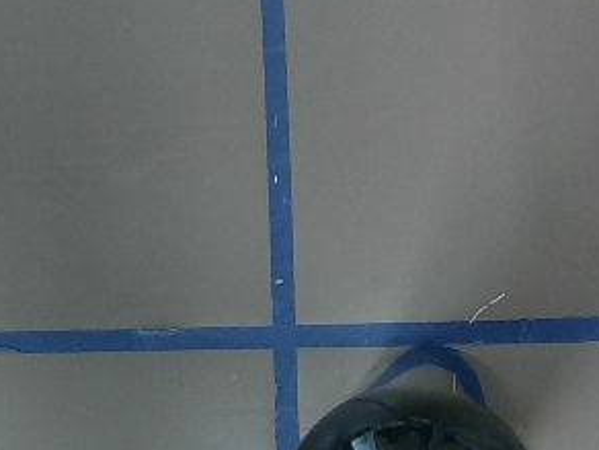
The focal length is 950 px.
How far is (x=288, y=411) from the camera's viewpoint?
15.87 inches

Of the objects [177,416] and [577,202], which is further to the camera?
[177,416]

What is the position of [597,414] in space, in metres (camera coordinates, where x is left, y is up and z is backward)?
(-0.120, -0.076, -0.380)

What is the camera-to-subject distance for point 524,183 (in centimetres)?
38.7

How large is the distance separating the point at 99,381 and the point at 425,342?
145 millimetres

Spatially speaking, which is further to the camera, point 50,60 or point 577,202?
point 50,60

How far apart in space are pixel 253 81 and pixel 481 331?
5.62 inches

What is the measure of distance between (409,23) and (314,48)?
4.1 centimetres

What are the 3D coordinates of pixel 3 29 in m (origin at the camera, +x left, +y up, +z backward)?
(0.133, 0.087, -0.429)

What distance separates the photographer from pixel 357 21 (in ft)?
1.315

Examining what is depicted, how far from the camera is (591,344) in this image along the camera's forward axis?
1.251 ft

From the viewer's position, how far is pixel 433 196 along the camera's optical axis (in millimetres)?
394

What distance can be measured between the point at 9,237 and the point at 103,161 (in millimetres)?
56

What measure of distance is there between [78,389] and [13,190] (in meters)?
0.094

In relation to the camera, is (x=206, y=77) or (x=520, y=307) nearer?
(x=520, y=307)

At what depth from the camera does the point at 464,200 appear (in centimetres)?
39.1

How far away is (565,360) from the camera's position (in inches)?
15.08

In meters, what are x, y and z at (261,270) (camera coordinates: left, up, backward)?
(0.016, -0.019, -0.406)

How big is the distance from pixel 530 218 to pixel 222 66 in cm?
14.5

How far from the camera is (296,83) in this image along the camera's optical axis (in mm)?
405

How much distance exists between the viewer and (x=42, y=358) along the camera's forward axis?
1.389 feet
